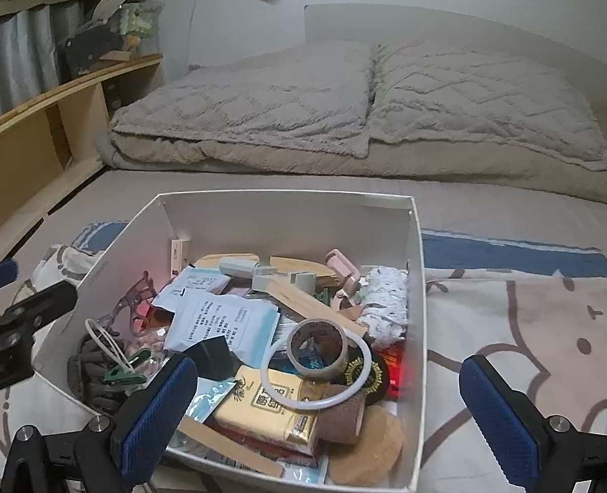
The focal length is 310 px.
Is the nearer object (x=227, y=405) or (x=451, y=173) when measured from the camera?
(x=227, y=405)

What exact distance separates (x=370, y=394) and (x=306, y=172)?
52.2cm

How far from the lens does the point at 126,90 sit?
3.333 ft

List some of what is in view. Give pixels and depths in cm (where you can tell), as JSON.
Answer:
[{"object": "white ring", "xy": [322, 375]}, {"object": "tape roll", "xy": [317, 345], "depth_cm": 23.0}]

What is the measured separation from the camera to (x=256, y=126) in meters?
0.67

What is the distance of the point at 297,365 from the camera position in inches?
8.06

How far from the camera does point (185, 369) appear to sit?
0.317 feet

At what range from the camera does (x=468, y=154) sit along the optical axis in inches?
23.01

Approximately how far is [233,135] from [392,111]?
1.184 ft

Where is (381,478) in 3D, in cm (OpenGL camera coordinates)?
(4.8, -15.1, -15.6)

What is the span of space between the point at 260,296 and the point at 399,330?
131 mm

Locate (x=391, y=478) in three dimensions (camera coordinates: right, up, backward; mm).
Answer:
(55, -151, -155)

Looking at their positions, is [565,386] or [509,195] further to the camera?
[509,195]

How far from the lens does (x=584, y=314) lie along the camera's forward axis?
257 millimetres

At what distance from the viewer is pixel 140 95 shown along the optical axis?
103.0 cm

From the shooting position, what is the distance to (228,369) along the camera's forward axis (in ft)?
0.69

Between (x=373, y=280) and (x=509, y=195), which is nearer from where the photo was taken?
(x=373, y=280)

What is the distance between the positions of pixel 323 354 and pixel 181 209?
0.836ft
